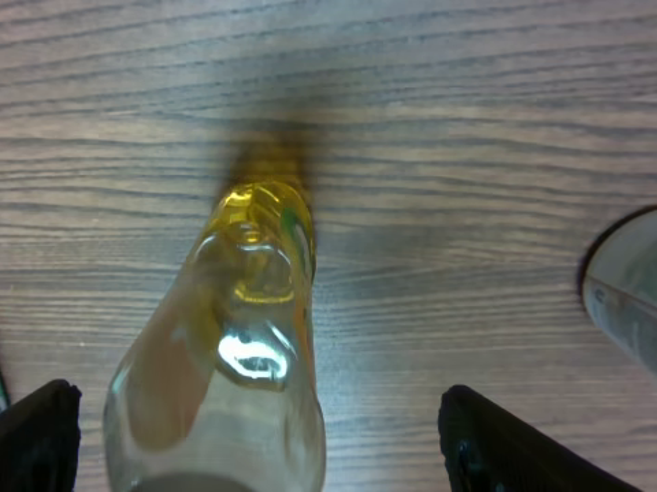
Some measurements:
Prompt: How far would my fingertips travel in a straight line to get to the cylindrical canister at (646, 282)? Measure in metres.
Response: approximately 0.159 m

